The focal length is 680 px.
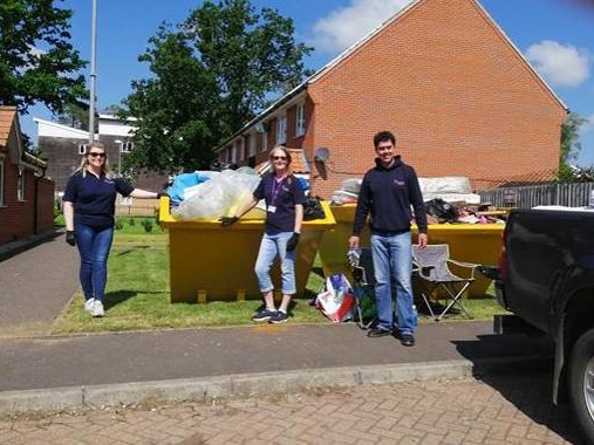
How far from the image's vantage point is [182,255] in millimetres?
7867

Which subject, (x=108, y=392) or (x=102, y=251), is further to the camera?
(x=102, y=251)

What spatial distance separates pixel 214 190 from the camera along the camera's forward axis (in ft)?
25.7

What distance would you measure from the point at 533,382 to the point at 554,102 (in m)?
26.0

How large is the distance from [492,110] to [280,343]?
24022mm

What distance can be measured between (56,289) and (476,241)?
581 centimetres

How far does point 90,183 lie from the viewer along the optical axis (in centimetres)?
756

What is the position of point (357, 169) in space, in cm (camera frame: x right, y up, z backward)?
(237, 207, -2646)

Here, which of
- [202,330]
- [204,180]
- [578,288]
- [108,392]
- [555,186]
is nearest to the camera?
[578,288]

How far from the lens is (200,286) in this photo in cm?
820

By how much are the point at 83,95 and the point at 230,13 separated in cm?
1205

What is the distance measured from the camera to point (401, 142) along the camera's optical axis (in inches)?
1059

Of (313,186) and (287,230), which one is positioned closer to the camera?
(287,230)

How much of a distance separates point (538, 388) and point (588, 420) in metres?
1.42

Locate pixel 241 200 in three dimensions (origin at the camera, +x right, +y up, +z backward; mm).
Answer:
(-635, 250, -7893)

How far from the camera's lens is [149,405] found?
490 cm

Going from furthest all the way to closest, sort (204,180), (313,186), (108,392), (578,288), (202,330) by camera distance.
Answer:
(313,186) → (204,180) → (202,330) → (108,392) → (578,288)

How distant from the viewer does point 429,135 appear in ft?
89.7

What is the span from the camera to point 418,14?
89.2 feet

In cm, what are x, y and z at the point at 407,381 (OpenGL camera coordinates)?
(89, -129, -552)

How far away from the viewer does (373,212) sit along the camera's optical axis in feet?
21.8

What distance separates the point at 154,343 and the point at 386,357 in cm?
210

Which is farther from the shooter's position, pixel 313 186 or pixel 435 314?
pixel 313 186
